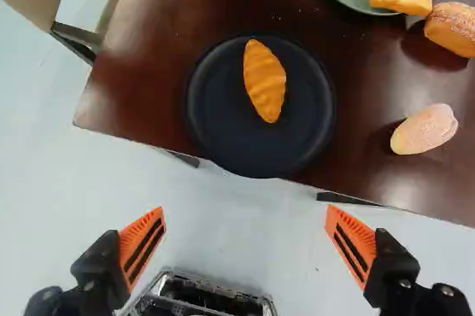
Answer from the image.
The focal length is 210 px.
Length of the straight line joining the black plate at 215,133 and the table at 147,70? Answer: They're about 16.3 cm apart.
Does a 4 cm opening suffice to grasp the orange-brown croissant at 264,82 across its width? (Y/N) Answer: N
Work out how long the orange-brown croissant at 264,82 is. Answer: 11.6 cm.
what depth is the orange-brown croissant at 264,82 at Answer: Its depth is about 30.4 cm.
